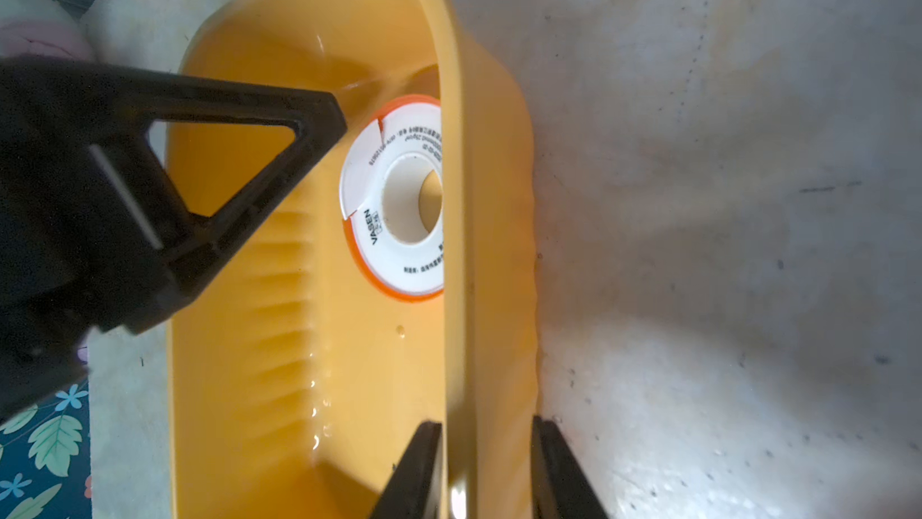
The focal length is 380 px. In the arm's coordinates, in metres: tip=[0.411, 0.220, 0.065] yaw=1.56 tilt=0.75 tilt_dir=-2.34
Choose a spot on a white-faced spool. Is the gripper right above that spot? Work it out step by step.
White-faced spool: pixel (388, 187)
Where the gripper would land: (552, 380)
Error right in the picture: about -0.055 m
Error up in the picture: about 0.066 m
Picture right, in the arm's axes = (cos(yaw), sin(yaw)) = (cos(1.56), sin(1.56)) = (0.011, 1.000)
Picture up, in the arm's axes = (-sin(yaw), cos(yaw)) = (-1.000, 0.011)
Move = error right * picture right + error up * picture up = -0.055 * (0.011, 1.000) + 0.066 * (-1.000, 0.011) = (-0.067, -0.054) m
Goal = tip + move = (0.411, 0.220) + (-0.067, -0.054) = (0.344, 0.166) m
Length of the move = sqrt((-0.067)^2 + (-0.054)^2) = 0.086 m
Lined up (within 0.02 m)? 0.086 >= 0.02, so no
